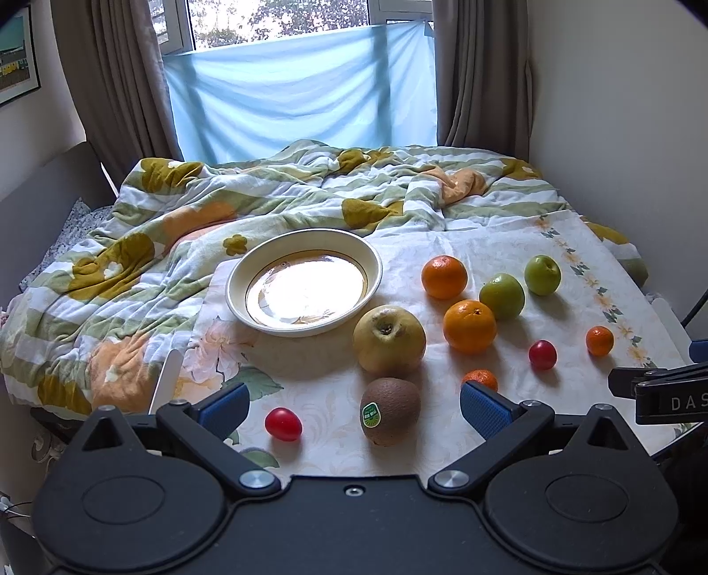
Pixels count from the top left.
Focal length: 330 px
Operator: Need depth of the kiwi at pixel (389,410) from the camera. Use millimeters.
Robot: Maybe 251 millimeters.
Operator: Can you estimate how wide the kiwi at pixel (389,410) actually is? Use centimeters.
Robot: My estimate is 4.9 centimeters.
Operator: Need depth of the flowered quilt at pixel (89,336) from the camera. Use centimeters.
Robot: 62.7 centimeters, roughly.
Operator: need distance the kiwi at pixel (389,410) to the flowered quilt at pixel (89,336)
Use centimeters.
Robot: Estimated: 78.5 centimeters.
